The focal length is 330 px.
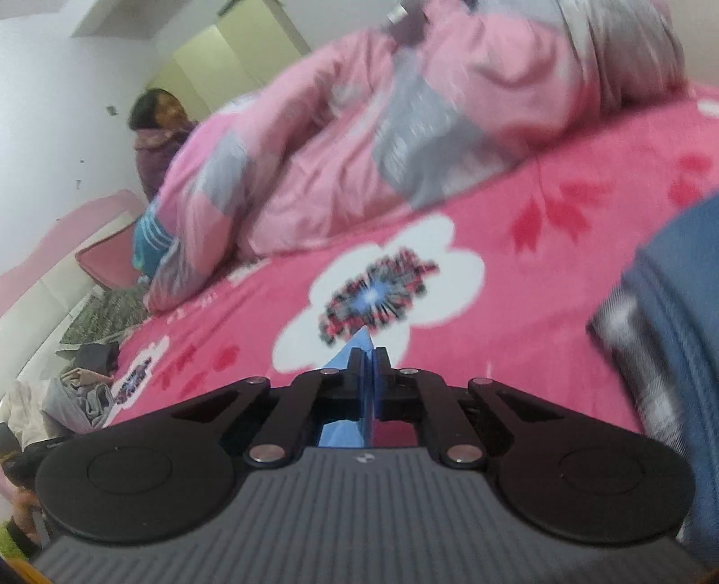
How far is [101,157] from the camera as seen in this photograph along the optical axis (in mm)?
1377

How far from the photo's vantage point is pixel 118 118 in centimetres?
153.8

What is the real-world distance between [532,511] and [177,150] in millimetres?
1283

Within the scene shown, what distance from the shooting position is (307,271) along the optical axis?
49.0 centimetres

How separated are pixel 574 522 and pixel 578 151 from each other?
1.415 feet

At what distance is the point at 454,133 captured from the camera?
379 millimetres

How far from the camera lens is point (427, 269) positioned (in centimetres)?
33.3

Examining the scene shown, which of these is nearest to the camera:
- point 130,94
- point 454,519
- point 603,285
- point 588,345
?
point 454,519

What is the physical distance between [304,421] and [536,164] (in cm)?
41.1

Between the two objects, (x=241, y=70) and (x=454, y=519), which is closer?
(x=454, y=519)

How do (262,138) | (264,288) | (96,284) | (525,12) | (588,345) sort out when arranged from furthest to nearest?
(96,284) → (262,138) → (264,288) → (525,12) → (588,345)

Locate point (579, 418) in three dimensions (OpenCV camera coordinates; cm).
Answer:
(5.0, 3.3, 6.2)

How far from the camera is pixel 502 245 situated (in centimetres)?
29.2

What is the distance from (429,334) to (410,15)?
2.004ft

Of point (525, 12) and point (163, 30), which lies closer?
point (525, 12)

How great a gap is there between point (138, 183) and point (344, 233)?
1.730m

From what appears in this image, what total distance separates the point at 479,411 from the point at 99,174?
2.036 metres

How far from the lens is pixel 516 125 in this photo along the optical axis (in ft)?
1.164

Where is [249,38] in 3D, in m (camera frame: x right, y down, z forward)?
(-0.736, -1.518, 1.642)

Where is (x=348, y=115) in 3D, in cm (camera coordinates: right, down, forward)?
(-3.3, -32.9, 62.4)

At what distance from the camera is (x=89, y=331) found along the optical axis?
2.806 feet

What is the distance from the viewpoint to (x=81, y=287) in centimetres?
100.6

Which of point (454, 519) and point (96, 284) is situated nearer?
point (454, 519)
